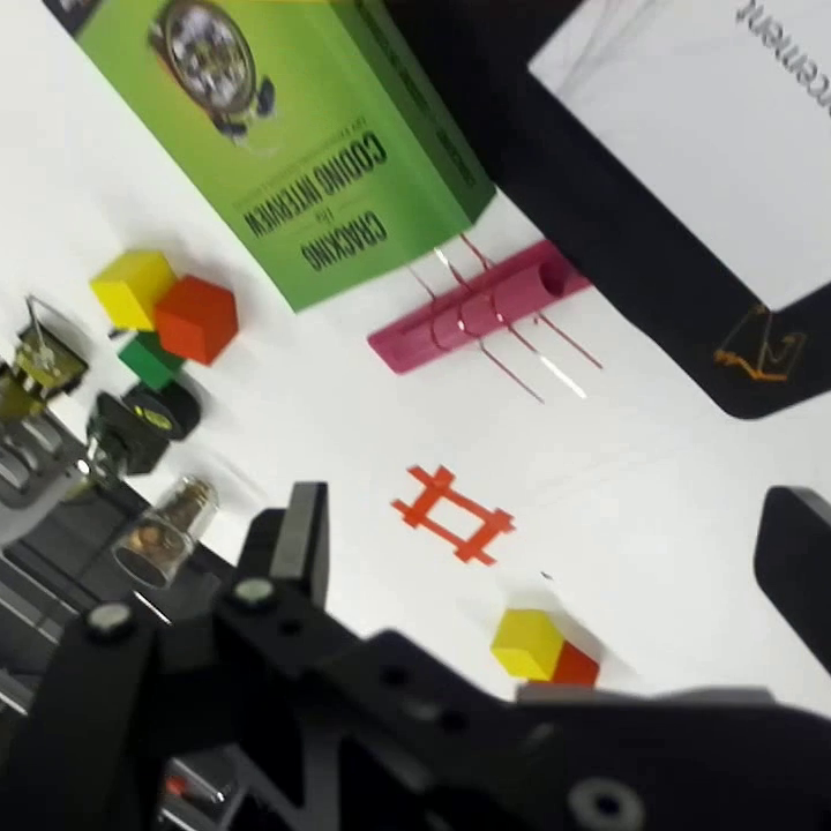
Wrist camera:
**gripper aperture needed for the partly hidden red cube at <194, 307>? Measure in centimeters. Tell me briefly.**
Just about 7.1 cm.

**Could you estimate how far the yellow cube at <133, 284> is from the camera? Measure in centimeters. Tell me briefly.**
Somewhere near 68.6 cm.

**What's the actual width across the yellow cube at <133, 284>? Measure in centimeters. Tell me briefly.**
The yellow cube at <133, 284>: about 7.0 cm.

